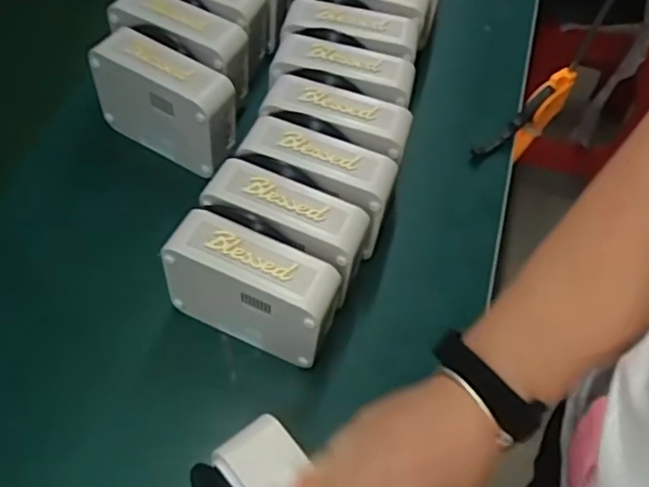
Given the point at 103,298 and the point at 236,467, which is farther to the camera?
the point at 103,298

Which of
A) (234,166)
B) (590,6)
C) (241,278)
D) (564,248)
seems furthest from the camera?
(590,6)

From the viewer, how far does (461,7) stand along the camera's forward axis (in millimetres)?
757

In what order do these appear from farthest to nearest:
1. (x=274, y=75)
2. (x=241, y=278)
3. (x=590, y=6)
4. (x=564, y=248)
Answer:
(x=590, y=6) → (x=274, y=75) → (x=241, y=278) → (x=564, y=248)

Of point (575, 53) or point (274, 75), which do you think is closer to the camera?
point (274, 75)

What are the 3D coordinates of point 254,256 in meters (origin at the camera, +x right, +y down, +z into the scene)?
(-0.049, 0.009, 0.458)

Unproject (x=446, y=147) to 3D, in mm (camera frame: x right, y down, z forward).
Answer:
(124, -98, 661)

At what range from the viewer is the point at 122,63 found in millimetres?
551

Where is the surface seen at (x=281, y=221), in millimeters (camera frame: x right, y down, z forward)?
(-32, -16, 479)

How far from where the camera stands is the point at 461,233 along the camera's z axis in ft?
2.06

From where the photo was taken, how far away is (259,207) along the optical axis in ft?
1.59

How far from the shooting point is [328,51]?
0.58 metres

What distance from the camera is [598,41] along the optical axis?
3.859ft

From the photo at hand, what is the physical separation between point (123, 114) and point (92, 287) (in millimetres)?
206

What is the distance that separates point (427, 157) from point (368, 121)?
13.1 centimetres

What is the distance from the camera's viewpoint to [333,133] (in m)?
0.53

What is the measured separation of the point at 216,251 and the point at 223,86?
0.17 metres

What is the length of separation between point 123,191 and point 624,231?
475mm

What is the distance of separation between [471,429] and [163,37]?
1.361 feet

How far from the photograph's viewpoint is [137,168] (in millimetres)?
638

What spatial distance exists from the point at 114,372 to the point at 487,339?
488 millimetres

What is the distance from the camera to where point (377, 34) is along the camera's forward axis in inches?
23.42

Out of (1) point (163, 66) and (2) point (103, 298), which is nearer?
(1) point (163, 66)
